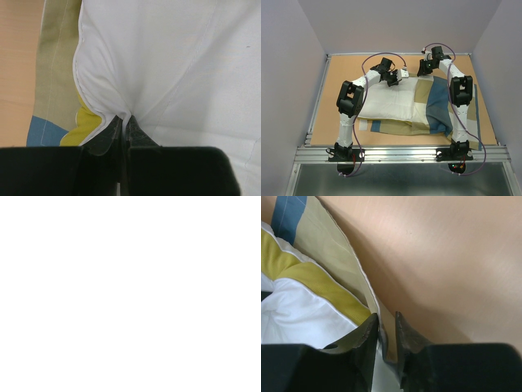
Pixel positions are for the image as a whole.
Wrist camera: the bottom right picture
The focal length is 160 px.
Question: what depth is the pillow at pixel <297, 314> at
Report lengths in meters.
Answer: 0.170 m

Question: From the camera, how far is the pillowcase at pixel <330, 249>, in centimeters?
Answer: 19.5 cm

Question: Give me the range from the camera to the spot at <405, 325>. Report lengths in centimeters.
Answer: 10.8 cm

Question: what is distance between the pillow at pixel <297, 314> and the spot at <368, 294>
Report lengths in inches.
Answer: 3.2 in

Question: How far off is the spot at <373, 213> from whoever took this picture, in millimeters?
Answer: 173 mm

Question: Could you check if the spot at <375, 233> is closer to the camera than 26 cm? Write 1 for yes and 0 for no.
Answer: 1

